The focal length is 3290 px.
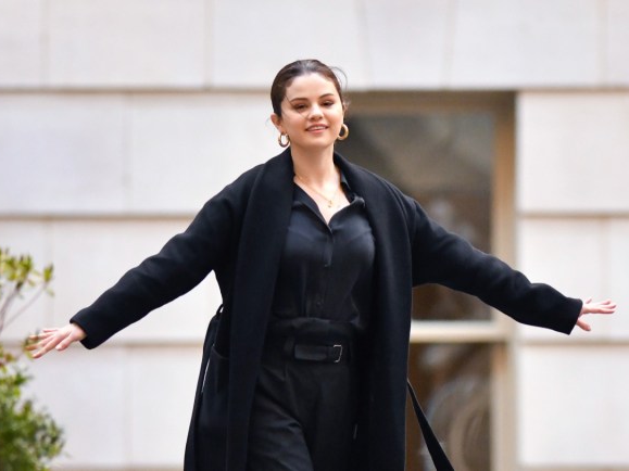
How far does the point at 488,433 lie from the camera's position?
728 inches

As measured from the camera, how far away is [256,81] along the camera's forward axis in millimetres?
17563

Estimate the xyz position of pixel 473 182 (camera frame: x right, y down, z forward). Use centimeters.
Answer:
(88, -29, 1823)

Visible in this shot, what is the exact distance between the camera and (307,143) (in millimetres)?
11188

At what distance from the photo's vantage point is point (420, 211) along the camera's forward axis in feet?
38.7

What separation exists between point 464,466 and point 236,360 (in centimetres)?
761

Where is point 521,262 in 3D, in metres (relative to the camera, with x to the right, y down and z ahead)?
(1.11, 0.14, 17.67)

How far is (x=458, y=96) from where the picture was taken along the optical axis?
18046mm

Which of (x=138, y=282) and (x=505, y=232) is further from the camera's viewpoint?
(x=505, y=232)

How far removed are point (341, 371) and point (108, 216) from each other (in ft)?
21.6

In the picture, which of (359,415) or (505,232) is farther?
(505,232)

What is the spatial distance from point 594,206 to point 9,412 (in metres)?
8.29

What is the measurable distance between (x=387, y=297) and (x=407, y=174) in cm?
707

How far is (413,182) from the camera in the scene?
18.2m

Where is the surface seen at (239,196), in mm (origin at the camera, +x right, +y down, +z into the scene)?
(-257, -132, 11266)

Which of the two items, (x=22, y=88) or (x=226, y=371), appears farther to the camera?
(x=22, y=88)

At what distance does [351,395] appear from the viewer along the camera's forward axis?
11.3m

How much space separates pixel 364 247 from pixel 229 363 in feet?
1.97

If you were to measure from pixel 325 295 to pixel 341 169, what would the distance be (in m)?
0.76

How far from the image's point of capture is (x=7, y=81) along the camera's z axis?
690 inches

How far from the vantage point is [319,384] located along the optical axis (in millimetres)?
11039
